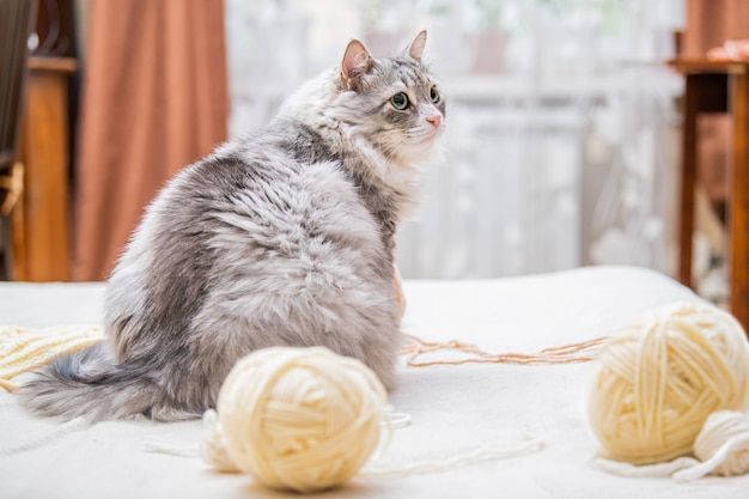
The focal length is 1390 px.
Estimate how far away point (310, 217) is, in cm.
146.2
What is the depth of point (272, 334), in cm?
137.4
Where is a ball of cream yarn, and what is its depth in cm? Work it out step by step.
Location: (296, 419)
Edges: (209, 431), (384, 405)
Span in pixels = sqrt((384 - 209)**2 + (431 - 405)**2) = 177 px
Real span ~ 15.0 cm
Distance from the camera = focal length * real span / span in pixels = 1390 * 15.0 / 177 = 117.8 cm
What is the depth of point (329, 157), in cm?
157.8
